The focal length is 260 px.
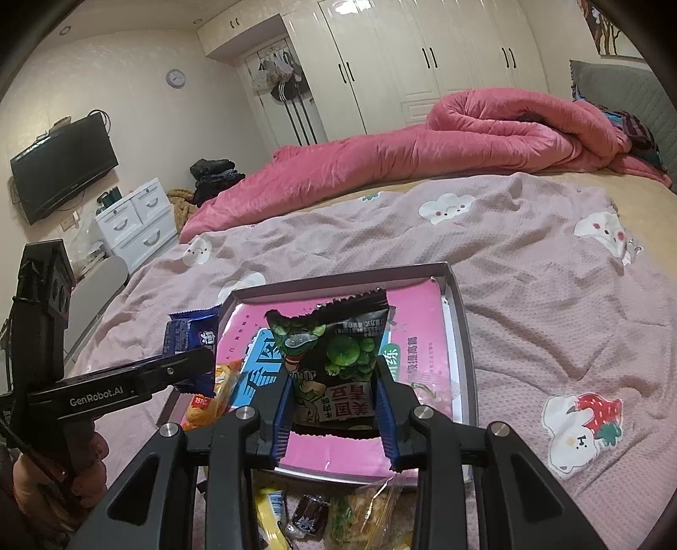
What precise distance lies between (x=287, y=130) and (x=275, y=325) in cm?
346.9

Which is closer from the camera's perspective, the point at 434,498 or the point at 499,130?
the point at 434,498

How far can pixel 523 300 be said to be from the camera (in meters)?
0.210

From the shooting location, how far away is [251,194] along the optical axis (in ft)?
2.318

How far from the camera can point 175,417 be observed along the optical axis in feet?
0.763

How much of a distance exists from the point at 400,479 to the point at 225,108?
3272 millimetres

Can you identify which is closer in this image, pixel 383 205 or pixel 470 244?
pixel 470 244

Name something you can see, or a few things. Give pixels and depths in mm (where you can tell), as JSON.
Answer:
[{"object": "yellow stick", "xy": [271, 521]}, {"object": "blue packet", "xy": [191, 334], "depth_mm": 170}, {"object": "dark sweet", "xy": [311, 514], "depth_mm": 136}]

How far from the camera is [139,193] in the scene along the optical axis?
1158mm

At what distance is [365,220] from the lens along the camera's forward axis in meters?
0.442

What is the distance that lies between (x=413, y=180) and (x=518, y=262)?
18.31 inches

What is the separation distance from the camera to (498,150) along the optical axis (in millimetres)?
488

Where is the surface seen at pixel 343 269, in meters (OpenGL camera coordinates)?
(0.011, 0.037, -0.361)

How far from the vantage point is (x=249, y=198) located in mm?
687

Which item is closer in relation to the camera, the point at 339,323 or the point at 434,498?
the point at 434,498

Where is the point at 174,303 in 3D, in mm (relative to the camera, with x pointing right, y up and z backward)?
(-315, -14, -439)

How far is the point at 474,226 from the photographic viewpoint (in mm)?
321

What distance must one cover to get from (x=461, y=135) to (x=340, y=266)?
54.1cm
